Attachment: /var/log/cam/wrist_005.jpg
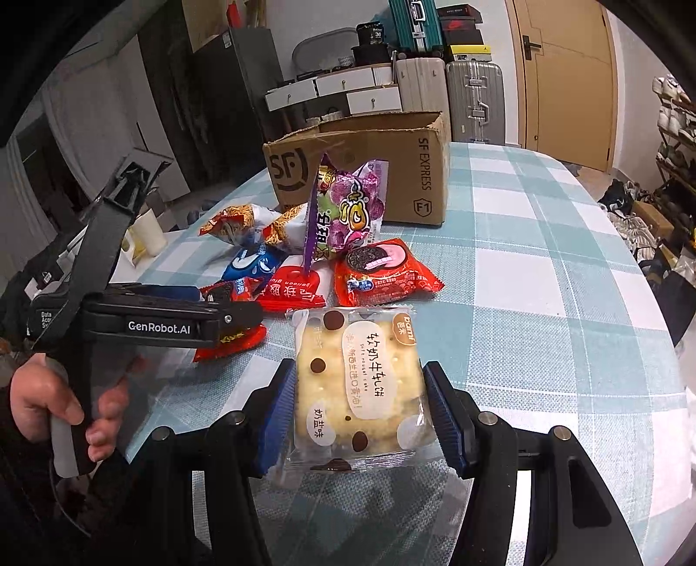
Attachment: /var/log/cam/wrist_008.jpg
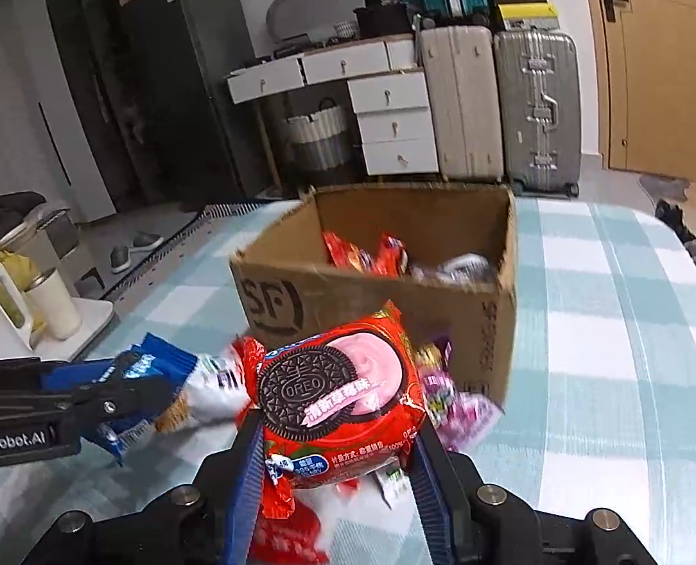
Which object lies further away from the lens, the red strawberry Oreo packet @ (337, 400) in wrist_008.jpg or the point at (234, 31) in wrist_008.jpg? The point at (234, 31) in wrist_008.jpg.
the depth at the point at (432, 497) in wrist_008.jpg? Approximately 3.0 inches.
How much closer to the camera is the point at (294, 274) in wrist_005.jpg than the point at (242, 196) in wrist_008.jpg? 76.5 inches.
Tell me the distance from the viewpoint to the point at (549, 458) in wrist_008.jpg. Approximately 8.1 inches.
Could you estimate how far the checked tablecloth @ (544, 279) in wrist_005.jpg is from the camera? Approximately 7.3 inches.
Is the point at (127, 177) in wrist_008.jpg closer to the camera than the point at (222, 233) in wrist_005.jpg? No.
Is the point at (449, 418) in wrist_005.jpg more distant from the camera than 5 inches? No.
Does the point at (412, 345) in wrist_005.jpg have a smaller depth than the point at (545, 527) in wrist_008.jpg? No.
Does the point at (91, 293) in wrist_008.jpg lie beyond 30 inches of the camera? Yes.
